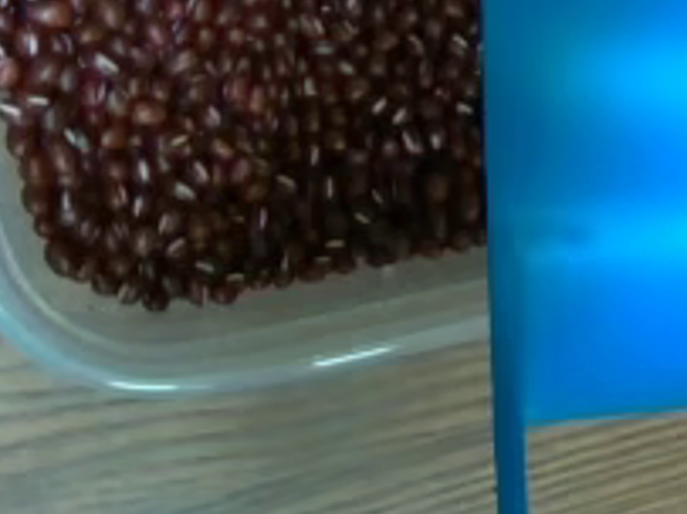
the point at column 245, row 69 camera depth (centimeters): 26.6
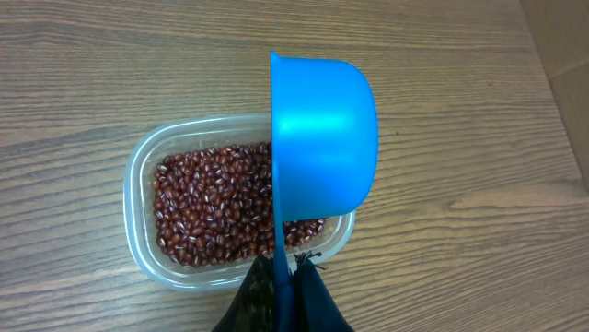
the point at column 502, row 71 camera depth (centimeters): 44.0
